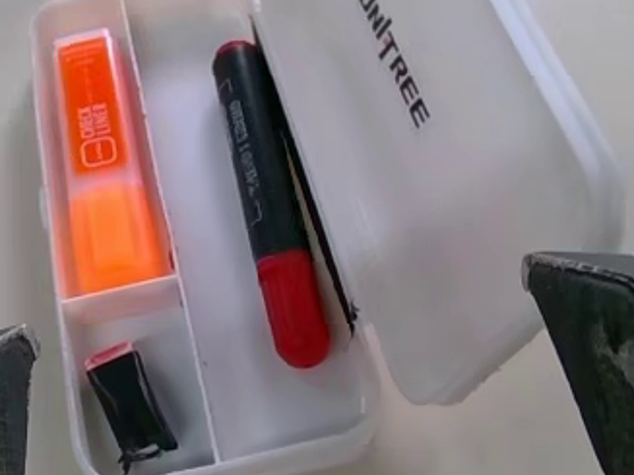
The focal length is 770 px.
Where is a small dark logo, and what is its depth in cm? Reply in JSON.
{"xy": [382, 26], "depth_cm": 21.5}
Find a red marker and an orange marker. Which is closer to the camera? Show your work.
Red marker: pixel (245, 88), depth ~ 26.1 cm
Orange marker: pixel (115, 239), depth ~ 23.6 cm
Comparison: 23.6 < 26.1
Closer to the camera: orange marker
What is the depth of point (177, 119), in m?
0.278
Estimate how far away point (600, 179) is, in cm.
14.1
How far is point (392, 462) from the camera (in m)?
0.211
